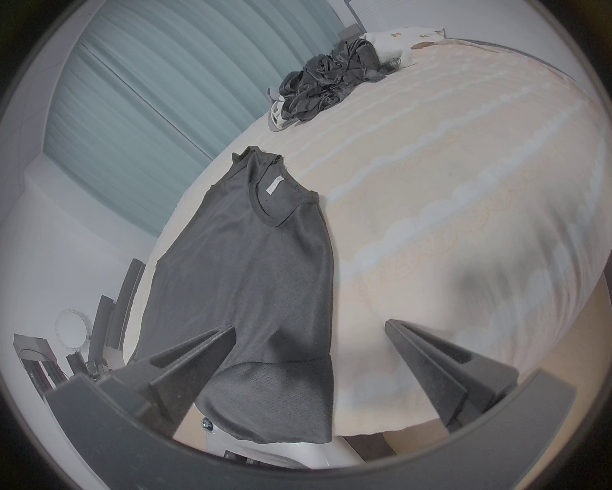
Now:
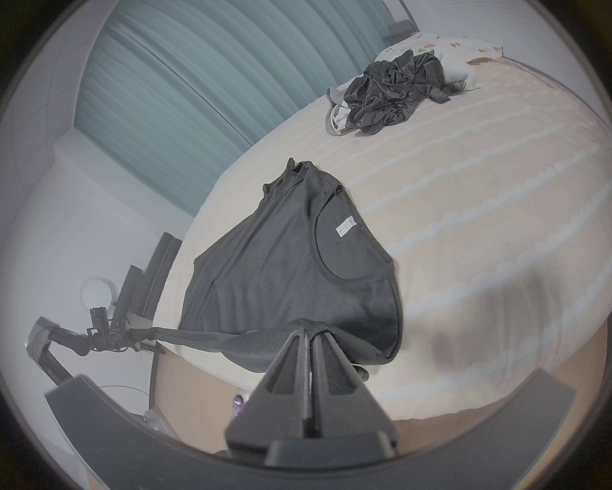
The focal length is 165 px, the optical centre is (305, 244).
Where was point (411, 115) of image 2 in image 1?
[346, 97]
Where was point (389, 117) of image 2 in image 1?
[324, 102]
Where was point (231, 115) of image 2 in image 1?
[191, 132]
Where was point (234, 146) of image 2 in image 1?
[196, 163]
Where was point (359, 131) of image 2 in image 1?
[297, 122]
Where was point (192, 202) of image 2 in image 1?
[158, 224]
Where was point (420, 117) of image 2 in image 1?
[355, 96]
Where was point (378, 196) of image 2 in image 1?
[305, 166]
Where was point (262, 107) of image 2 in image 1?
[220, 122]
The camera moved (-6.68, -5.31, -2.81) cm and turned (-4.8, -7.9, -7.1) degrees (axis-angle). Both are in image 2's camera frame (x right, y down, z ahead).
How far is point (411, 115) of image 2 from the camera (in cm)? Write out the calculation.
Match in image 1: (346, 97)
Lens distortion: too large to triangulate
Depth ≈ 28.1 cm
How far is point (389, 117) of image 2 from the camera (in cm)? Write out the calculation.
Match in image 1: (324, 102)
Lens distortion: too large to triangulate
Depth ≈ 29.8 cm
